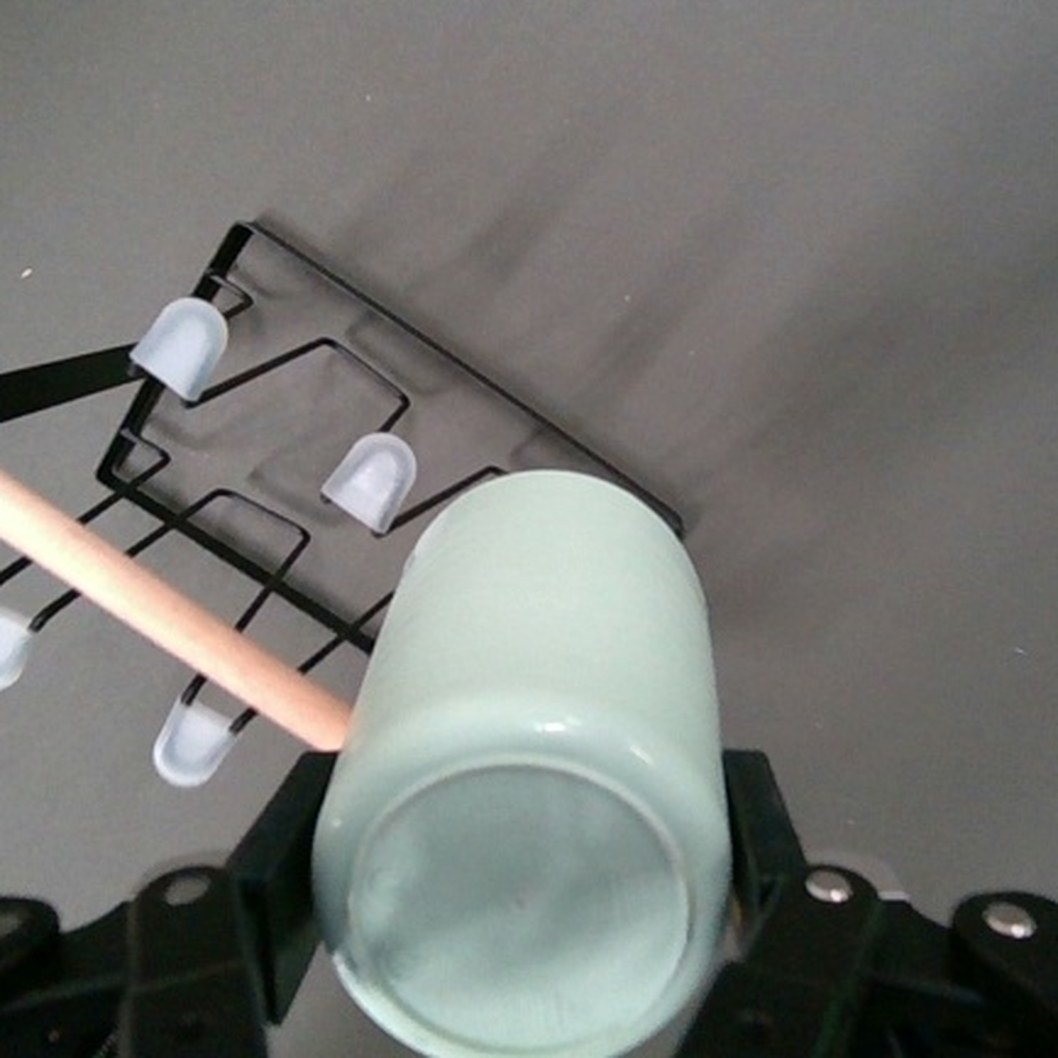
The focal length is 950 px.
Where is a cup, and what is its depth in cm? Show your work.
Pixel: (524, 849)
Edges: (338, 764), (719, 764)
Apparent size = 719 - 338 = 381 px
Real size ≈ 5.4 cm
Distance = focal length * real size / apparent size = 950 * 5.4 / 381 = 13.5 cm
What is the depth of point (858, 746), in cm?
43.8
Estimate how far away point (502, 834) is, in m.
0.13
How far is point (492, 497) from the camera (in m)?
0.20
